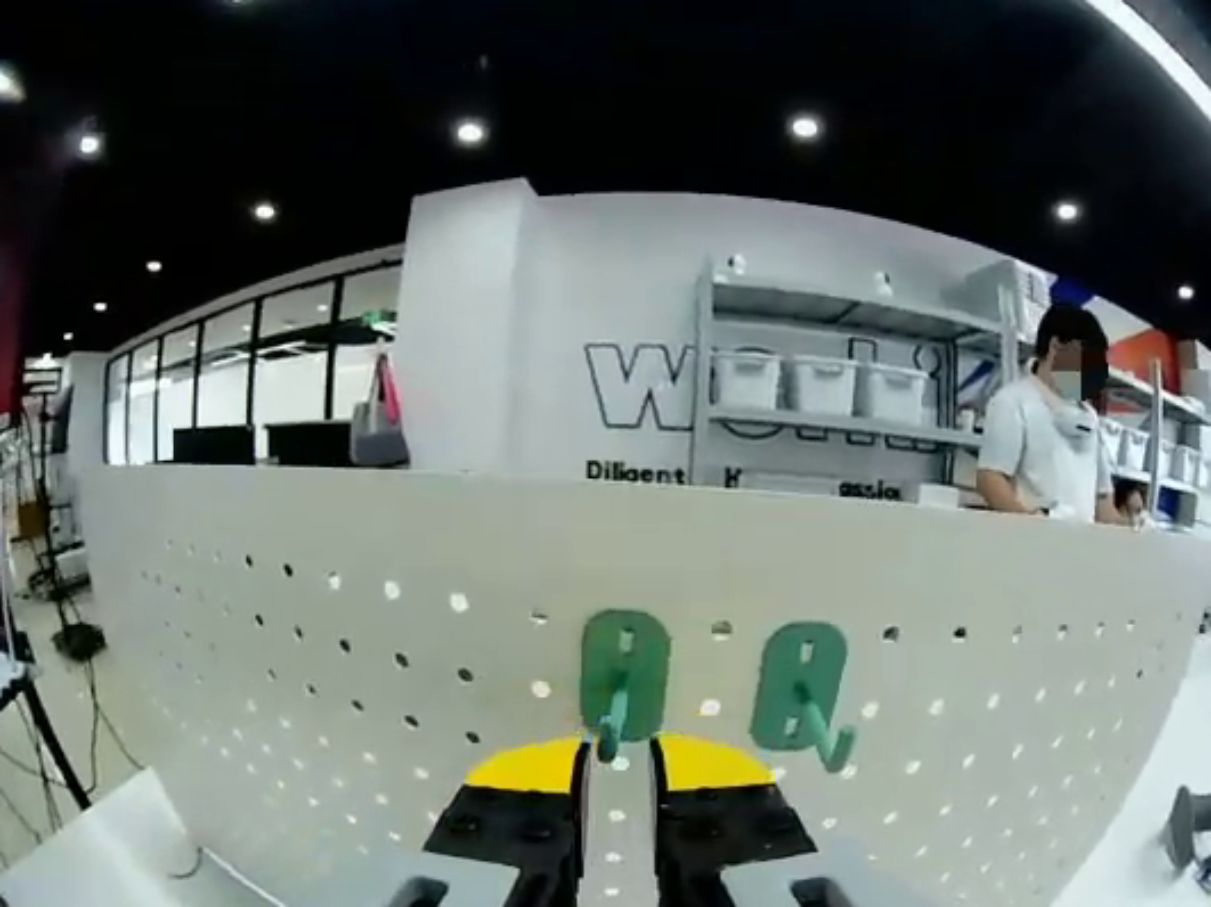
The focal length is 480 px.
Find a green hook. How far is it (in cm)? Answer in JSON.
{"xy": [621, 684], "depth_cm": 13.4}
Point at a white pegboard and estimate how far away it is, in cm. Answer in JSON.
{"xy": [293, 634], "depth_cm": 15.5}
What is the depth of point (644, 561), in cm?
12.8
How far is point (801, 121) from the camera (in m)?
1.518
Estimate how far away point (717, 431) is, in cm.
244.2
